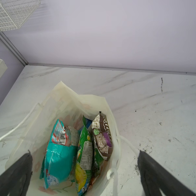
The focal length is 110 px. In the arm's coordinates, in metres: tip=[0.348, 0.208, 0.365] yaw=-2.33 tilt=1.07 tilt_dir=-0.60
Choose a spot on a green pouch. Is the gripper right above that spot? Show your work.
Green pouch: pixel (85, 147)
Where the gripper would land: (105, 166)
Gap right in the image: about -0.041 m
Gap up in the image: about 0.036 m
Image right, in the arm's axes = (cos(yaw), sin(yaw)) = (cos(-2.33), sin(-2.33)) = (-0.688, -0.725)
Image up, in the arm's axes = (-sin(yaw), cos(yaw)) = (0.725, -0.688)
Move = gap right * image right + gap up * image up = -0.041 * (-0.688, -0.725) + 0.036 * (0.725, -0.688) = (0.054, 0.005) m
Goal = tip + move = (0.348, 0.208) + (0.054, 0.005) = (0.402, 0.213) m
Length of the move = sqrt(0.054^2 + 0.005^2) = 0.054 m
Lined up (within 0.02 m)? 0.054 >= 0.02, so no
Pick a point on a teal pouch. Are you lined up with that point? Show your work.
Teal pouch: pixel (60, 153)
Where the gripper would land: (105, 166)
Gap right in the image: about -0.089 m
Gap up in the image: about 0.023 m
Image right, in the arm's axes = (cos(yaw), sin(yaw)) = (cos(-2.33), sin(-2.33)) = (-0.688, -0.725)
Image up, in the arm's axes = (-sin(yaw), cos(yaw)) = (0.725, -0.688)
Move = gap right * image right + gap up * image up = -0.089 * (-0.688, -0.725) + 0.023 * (0.725, -0.688) = (0.078, 0.049) m
Goal = tip + move = (0.348, 0.208) + (0.078, 0.049) = (0.426, 0.257) m
Length of the move = sqrt(0.078^2 + 0.049^2) = 0.092 m
Lined up (within 0.02 m)? 0.092 >= 0.02, so no
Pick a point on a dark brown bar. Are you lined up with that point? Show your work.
Dark brown bar: pixel (102, 137)
Where the gripper would land: (105, 166)
Gap right in the image: about 0.003 m
Gap up in the image: about 0.055 m
Image right, in the arm's axes = (cos(yaw), sin(yaw)) = (cos(-2.33), sin(-2.33)) = (-0.688, -0.725)
Image up, in the arm's axes = (-sin(yaw), cos(yaw)) = (0.725, -0.688)
Move = gap right * image right + gap up * image up = 0.003 * (-0.688, -0.725) + 0.055 * (0.725, -0.688) = (0.038, -0.040) m
Goal = tip + move = (0.348, 0.208) + (0.038, -0.040) = (0.386, 0.168) m
Length of the move = sqrt(0.038^2 + (-0.040)^2) = 0.055 m
Lined up (within 0.02 m)? 0.055 >= 0.02, so no
